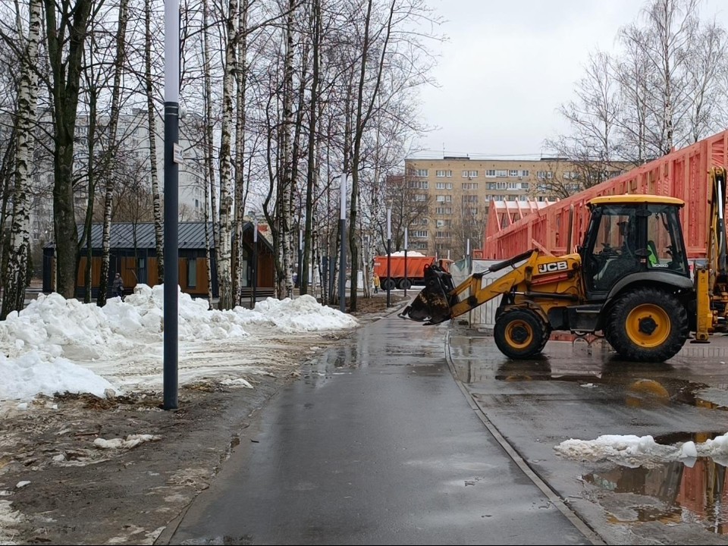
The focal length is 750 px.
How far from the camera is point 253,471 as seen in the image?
664 cm

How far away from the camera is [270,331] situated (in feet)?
63.5

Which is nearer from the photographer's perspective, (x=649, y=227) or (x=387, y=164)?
(x=649, y=227)

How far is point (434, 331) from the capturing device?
878 inches

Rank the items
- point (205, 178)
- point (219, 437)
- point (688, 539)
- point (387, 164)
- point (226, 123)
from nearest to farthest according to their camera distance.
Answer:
point (688, 539) → point (219, 437) → point (226, 123) → point (205, 178) → point (387, 164)

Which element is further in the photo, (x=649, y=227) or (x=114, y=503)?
(x=649, y=227)

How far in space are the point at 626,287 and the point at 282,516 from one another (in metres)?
10.3

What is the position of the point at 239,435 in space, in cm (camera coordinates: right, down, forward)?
(-134, 174, 808)

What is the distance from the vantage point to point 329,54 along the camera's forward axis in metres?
28.5

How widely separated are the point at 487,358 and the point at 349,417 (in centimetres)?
662

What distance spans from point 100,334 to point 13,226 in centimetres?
457

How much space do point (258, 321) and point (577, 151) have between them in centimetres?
2921

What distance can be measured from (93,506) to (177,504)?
614mm

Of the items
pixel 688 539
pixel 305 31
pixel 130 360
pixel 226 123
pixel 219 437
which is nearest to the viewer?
pixel 688 539

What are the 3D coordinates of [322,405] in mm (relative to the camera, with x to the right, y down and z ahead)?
(-542, 1735, 9875)

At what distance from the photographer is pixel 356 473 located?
6508mm

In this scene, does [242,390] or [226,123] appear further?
[226,123]

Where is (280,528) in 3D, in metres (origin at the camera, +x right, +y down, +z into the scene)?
(-0.56, 1.74, 5.12)

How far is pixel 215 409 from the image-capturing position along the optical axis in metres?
9.20

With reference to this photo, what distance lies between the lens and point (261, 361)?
533 inches

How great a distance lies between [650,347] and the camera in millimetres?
13766

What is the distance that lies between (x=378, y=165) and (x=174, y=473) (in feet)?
126

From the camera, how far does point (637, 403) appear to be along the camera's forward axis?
388 inches
